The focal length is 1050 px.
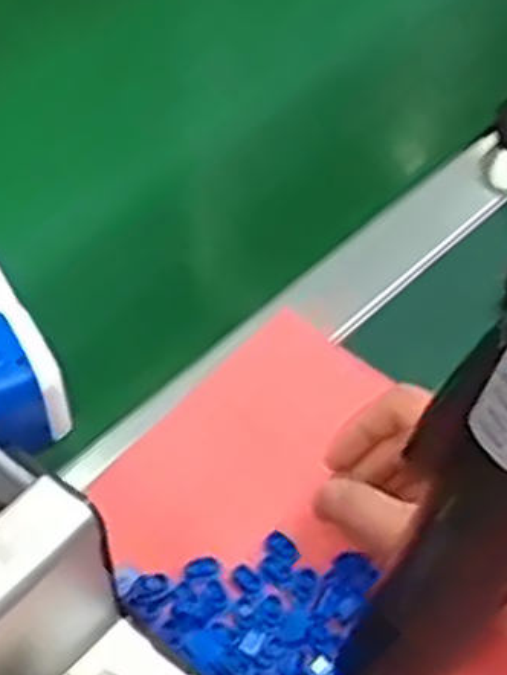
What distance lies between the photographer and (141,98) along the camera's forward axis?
4.786ft

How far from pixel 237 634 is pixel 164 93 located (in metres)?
1.134

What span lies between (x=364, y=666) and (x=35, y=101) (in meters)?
1.215

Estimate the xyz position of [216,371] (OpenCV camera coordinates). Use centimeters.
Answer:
(-1.8, 1.6, 49.4)

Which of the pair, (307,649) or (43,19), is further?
(43,19)

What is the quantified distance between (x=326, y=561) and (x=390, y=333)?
0.135m

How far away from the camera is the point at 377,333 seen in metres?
0.542

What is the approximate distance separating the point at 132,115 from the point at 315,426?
1.079 m

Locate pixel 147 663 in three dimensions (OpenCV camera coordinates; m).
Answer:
(-0.036, 0.110, 0.344)

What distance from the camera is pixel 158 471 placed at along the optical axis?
49.5 cm

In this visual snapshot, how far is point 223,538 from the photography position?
476 millimetres

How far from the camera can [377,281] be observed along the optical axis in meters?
0.644

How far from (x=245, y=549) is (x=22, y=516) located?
181 mm

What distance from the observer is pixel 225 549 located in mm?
474

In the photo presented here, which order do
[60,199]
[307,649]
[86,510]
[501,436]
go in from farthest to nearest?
[60,199] > [307,649] > [86,510] > [501,436]

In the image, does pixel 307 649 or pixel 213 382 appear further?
pixel 213 382

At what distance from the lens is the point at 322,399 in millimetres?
476

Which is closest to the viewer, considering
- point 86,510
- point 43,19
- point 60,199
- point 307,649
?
point 86,510

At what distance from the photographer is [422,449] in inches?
10.36

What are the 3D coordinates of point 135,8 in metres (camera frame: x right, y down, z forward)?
(-0.152, -0.416, 1.389)

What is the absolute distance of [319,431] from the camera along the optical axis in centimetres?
47.2

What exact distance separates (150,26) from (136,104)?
10.5 centimetres

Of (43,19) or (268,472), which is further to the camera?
(43,19)
